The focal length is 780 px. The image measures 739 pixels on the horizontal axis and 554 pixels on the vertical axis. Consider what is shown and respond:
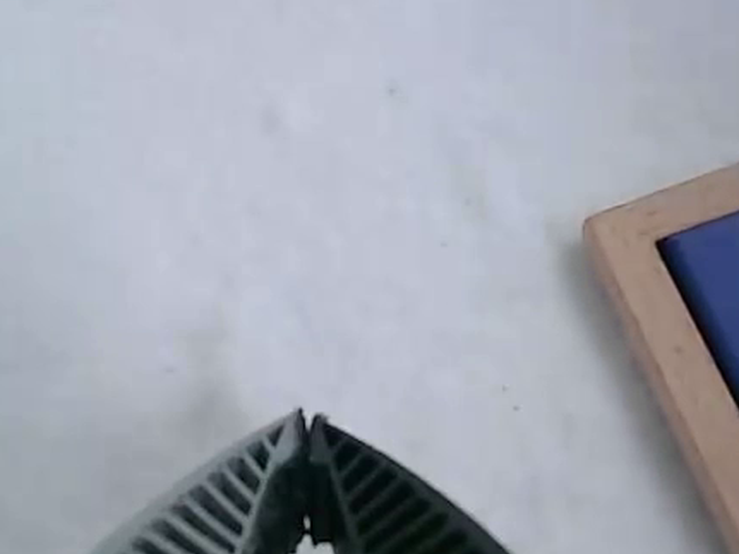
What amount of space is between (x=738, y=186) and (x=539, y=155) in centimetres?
3.6

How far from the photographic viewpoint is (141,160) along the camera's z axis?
0.168m

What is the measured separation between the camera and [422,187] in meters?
0.160

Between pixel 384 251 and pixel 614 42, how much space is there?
63mm

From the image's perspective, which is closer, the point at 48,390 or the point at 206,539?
the point at 206,539

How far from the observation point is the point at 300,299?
0.158 m

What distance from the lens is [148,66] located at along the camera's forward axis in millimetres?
173

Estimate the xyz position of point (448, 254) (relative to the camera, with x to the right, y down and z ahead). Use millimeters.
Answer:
(16, -4, 157)

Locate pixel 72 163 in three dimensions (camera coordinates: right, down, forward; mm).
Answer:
(-65, -25, 169)

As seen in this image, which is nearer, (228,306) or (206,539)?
(206,539)

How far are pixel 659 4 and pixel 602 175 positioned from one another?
0.126 ft

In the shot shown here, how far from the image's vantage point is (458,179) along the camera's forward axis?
0.160m

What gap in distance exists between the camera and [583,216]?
0.510ft

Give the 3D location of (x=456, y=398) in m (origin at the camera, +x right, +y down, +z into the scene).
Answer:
(0.017, 0.023, 0.150)

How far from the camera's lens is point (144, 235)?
164mm

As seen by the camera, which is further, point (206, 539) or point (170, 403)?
point (170, 403)

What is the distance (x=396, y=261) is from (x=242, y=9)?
67 millimetres

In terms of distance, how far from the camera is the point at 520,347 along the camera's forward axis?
0.495 feet

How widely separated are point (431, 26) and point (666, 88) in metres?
0.049

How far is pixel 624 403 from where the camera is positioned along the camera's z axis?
146 mm
